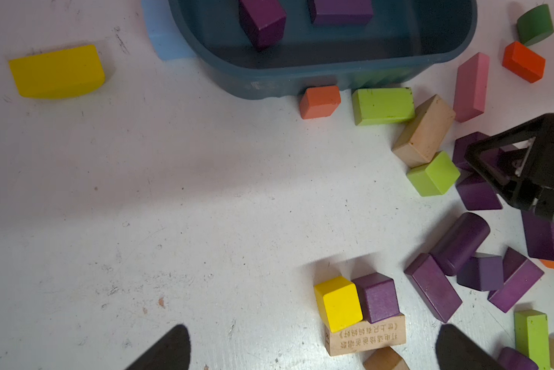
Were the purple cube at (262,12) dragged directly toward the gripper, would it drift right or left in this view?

Right.

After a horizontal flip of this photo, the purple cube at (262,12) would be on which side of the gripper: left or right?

Right.

